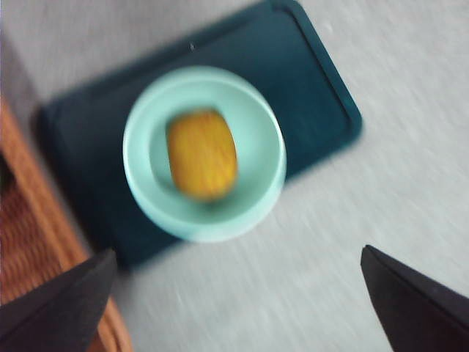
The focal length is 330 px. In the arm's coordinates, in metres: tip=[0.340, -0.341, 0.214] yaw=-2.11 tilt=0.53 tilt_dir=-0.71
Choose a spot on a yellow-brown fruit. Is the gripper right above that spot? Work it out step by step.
Yellow-brown fruit: at (201, 154)
Spot straight below the gripper: (221, 241)
Error right in the image ≈ -0.017 m
Error up in the image ≈ 0.070 m
Image right, in the arm's axes = (cos(yaw), sin(yaw)) = (cos(-2.11), sin(-2.11)) = (-0.513, -0.858)
Image up, in the arm's axes = (-sin(yaw), cos(yaw)) = (0.858, -0.513)
Move = error right × image right + error up × image up = -0.017 × (-0.513, -0.858) + 0.070 × (0.858, -0.513) = (0.069, -0.021) m
New position = tip + move = (0.340, -0.341) + (0.069, -0.021) = (0.409, -0.362) m
Distance to move = √(0.069² + (-0.021)²) = 0.072 m
Lined up (within 0.02 m)? 0.072 ≥ 0.02, so no
